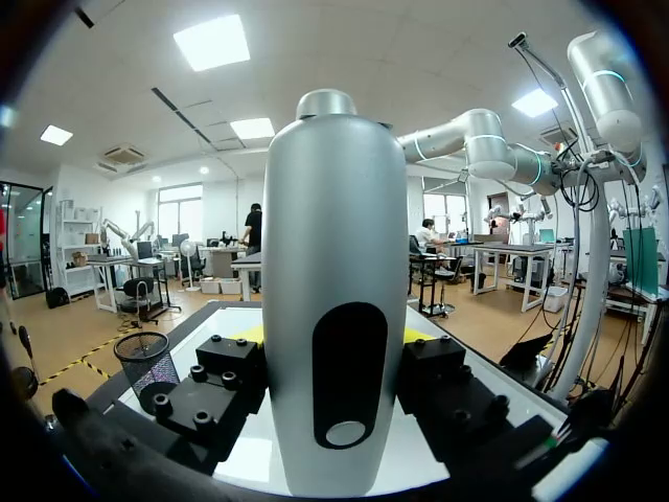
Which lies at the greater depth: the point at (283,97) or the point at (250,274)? the point at (250,274)
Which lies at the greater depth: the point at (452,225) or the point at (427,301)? the point at (452,225)
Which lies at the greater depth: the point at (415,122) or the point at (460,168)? the point at (460,168)
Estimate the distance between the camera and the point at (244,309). 2.1 feet
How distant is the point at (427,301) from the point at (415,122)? 8.5 feet
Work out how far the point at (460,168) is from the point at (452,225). 4.6 feet
